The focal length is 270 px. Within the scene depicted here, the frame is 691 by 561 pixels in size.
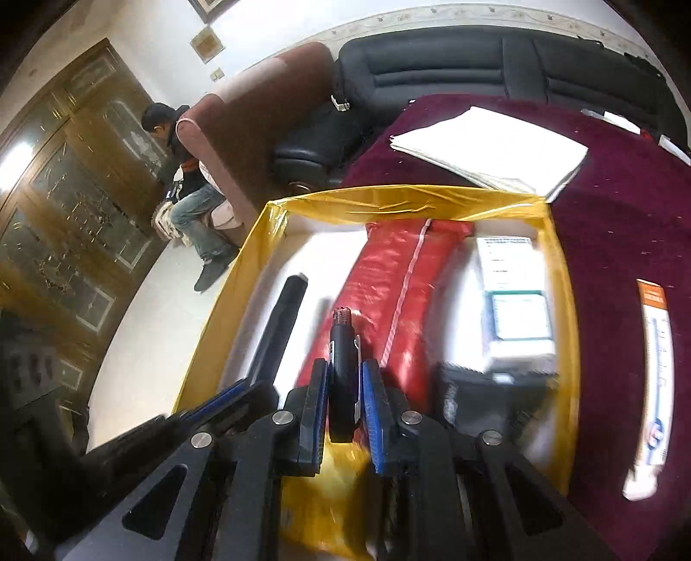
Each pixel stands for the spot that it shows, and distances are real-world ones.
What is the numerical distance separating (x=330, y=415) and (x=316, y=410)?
2.5cm

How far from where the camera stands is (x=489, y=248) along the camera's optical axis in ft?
0.445

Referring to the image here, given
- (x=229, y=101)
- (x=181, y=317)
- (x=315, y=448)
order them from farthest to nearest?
(x=181, y=317)
(x=229, y=101)
(x=315, y=448)

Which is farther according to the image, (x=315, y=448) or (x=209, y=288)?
(x=209, y=288)

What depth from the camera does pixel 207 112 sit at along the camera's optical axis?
724 millimetres

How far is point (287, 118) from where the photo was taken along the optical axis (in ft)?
3.366

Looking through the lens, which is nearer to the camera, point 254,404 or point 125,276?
point 254,404

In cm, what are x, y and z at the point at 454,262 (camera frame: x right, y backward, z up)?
(7.0, -15.5, 2.2)

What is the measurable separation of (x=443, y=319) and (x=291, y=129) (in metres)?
1.271

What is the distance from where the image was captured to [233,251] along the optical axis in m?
1.646

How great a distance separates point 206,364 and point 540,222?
0.813 feet

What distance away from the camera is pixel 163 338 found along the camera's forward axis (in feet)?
5.185

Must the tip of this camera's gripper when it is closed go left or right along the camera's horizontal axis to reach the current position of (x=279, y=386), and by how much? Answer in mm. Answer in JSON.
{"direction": "left", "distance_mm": 43}

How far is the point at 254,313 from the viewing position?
8.26 inches

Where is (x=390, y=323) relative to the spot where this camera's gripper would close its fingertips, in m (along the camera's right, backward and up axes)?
(0.024, -0.008, 0.023)

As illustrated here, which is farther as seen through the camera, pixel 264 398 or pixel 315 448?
pixel 264 398

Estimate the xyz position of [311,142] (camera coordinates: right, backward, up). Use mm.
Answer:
(-126, -965, 646)

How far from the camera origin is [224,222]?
1.368m

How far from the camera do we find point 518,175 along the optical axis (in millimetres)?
189

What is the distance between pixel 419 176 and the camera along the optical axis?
0.773 ft

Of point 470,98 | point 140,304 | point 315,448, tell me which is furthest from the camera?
point 140,304

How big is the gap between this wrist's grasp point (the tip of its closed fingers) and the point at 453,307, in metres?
0.078

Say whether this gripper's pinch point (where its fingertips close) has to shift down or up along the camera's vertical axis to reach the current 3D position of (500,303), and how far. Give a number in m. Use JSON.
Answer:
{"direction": "up", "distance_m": 0.033}

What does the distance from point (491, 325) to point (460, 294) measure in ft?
0.146

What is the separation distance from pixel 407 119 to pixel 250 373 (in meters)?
0.391

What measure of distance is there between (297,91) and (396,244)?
1303 millimetres

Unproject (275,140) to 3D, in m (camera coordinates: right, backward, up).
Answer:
(-0.303, -1.028, 0.716)
